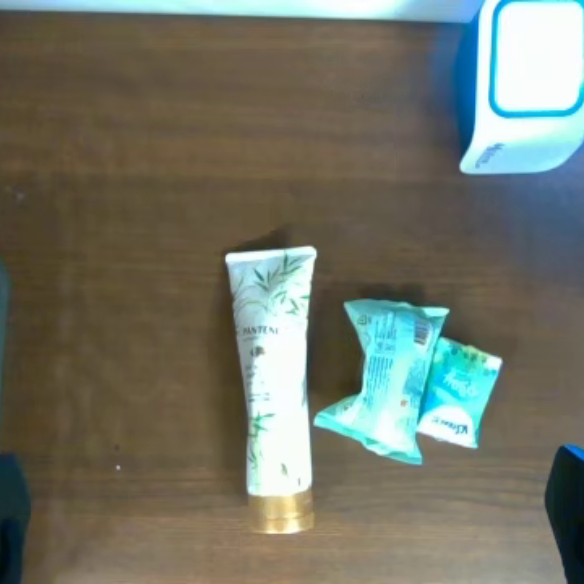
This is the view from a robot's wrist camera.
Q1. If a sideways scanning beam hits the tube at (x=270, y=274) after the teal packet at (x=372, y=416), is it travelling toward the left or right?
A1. left

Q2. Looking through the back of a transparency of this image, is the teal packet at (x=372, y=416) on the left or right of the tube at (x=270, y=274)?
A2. left

